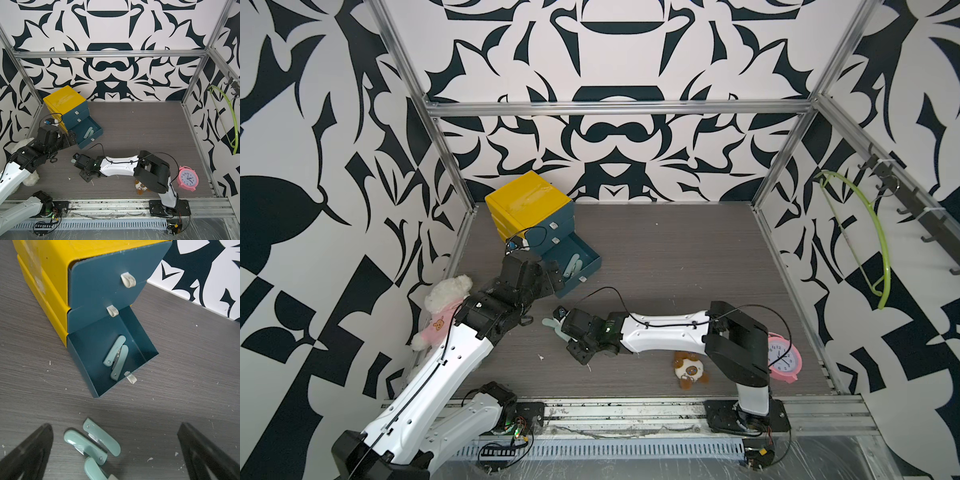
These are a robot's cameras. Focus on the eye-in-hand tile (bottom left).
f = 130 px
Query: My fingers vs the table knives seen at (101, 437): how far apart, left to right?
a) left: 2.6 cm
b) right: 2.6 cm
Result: a
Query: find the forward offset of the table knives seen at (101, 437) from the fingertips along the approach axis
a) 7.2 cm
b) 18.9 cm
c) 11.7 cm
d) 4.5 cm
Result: c
